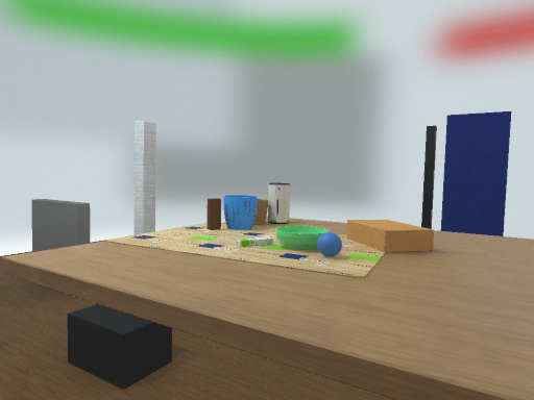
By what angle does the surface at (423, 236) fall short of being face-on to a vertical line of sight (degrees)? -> 90 deg
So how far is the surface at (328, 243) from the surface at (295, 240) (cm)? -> 7 centimeters
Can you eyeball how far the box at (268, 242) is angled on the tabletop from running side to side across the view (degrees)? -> 31 deg
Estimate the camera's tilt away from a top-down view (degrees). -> 86 deg
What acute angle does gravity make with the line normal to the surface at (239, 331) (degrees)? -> 90 deg
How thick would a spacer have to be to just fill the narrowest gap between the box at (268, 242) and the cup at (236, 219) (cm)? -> 17 centimeters
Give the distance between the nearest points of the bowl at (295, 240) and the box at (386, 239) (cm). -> 9 centimeters
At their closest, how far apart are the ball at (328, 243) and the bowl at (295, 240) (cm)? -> 2 centimeters
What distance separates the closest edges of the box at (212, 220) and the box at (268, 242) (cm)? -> 21 centimeters
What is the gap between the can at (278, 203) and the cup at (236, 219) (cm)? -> 11 centimeters
